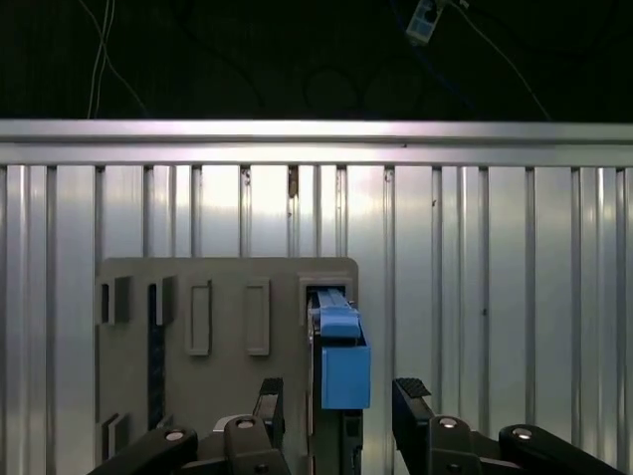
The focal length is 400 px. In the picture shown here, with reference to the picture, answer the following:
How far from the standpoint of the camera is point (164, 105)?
1116 millimetres

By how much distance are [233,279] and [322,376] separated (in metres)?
0.167

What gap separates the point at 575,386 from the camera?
1.098 ft

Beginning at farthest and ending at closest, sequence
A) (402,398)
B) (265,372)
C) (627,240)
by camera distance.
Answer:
(627,240), (265,372), (402,398)

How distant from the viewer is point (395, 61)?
1.146 m

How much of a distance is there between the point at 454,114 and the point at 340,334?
1.132 m

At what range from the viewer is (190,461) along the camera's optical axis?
0.105 m

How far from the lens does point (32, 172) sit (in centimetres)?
32.3

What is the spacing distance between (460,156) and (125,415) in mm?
344

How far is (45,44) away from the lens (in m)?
1.122

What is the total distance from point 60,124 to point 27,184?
57 millimetres

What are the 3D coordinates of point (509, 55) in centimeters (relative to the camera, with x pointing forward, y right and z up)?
(116.6, 56.9, 53.9)

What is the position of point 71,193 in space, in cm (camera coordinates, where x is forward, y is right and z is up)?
(32.4, -20.3, 3.6)

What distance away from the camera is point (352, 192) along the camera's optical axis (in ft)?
1.085

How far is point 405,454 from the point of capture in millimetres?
129

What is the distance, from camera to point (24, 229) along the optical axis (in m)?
0.322

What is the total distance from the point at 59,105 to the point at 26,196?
3.258 ft

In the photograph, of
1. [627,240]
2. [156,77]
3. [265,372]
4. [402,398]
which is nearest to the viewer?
[402,398]

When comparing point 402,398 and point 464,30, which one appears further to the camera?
point 464,30

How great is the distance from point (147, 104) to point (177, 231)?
3.105ft

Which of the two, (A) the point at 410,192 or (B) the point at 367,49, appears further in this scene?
(B) the point at 367,49

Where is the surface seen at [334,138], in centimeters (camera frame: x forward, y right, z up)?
(33.1, 1.5, 8.2)

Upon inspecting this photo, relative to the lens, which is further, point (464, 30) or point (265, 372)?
point (464, 30)
